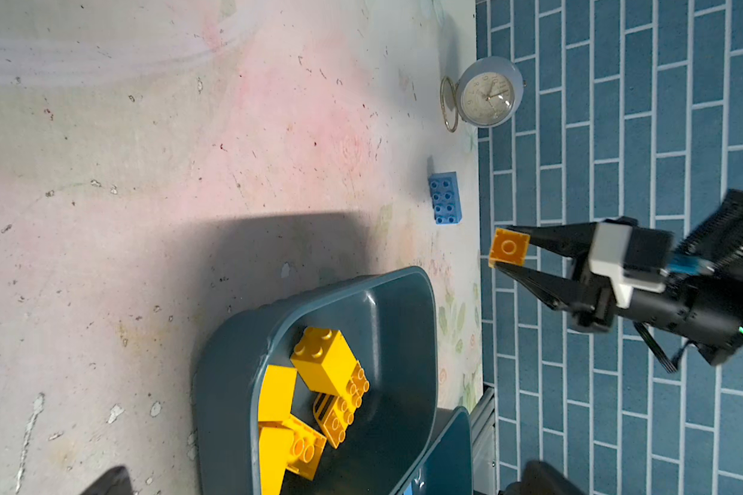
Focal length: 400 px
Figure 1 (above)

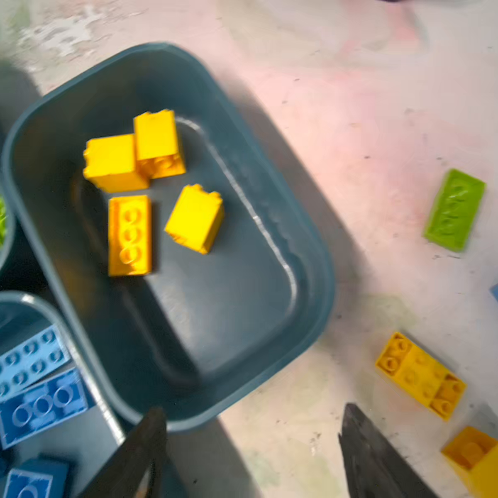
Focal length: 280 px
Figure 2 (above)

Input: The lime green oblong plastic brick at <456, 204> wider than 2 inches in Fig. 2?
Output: no
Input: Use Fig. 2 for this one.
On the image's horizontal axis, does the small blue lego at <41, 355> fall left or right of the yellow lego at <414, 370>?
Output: left
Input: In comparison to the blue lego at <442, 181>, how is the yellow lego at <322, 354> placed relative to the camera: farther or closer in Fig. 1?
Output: closer
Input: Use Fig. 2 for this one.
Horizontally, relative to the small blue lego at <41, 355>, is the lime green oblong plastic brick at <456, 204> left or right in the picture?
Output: right
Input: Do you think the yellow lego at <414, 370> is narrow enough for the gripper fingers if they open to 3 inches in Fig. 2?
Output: yes
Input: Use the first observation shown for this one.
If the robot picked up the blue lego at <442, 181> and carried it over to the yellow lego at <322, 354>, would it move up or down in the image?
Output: down
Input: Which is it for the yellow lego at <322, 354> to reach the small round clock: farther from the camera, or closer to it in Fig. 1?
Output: farther
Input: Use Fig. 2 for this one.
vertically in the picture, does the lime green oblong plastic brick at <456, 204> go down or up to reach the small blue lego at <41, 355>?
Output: down
